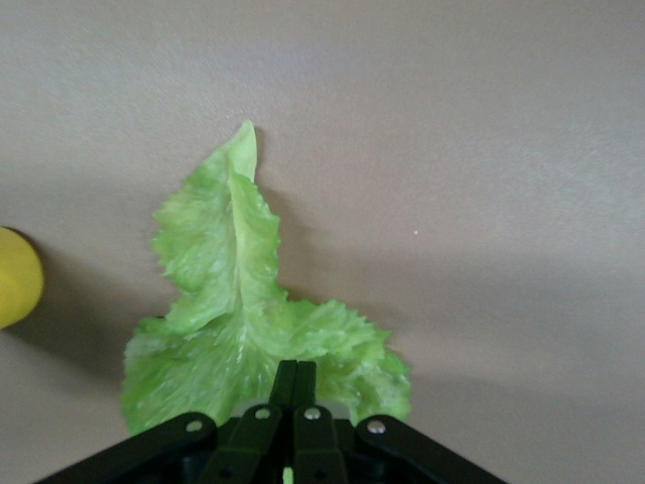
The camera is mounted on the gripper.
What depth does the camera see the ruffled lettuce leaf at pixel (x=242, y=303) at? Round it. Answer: Around 7 inches.
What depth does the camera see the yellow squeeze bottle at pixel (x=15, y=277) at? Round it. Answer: Around 6 inches.
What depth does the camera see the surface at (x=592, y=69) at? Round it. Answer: Around 6 inches.
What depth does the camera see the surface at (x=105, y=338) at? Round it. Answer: Around 7 inches.
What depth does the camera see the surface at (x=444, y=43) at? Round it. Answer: Around 6 inches.
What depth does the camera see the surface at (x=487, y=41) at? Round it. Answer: Around 6 inches.
